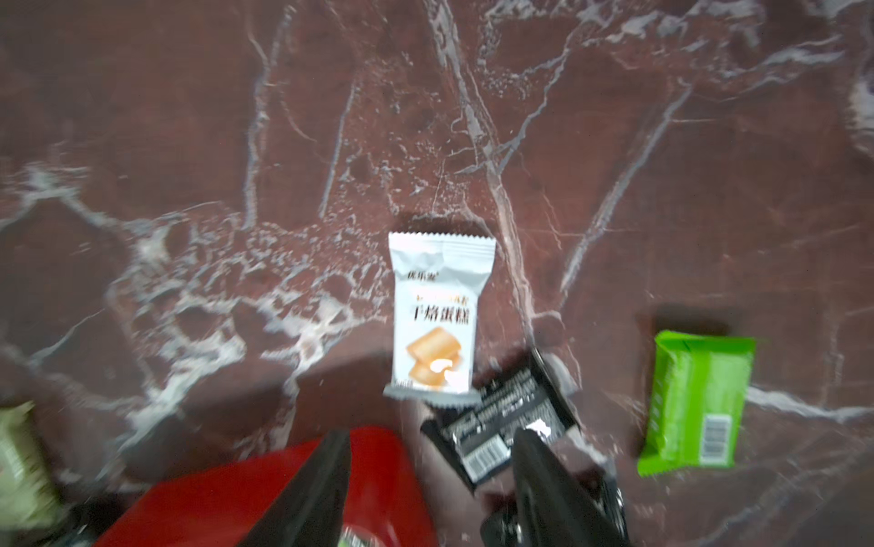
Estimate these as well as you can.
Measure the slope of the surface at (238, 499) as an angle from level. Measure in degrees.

88 deg.

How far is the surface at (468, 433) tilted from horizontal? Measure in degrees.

4 deg.

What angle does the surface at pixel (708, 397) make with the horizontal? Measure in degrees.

2 deg.

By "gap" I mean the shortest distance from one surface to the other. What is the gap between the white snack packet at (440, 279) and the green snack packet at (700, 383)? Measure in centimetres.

9.6 cm.

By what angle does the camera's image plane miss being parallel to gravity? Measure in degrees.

78 deg.

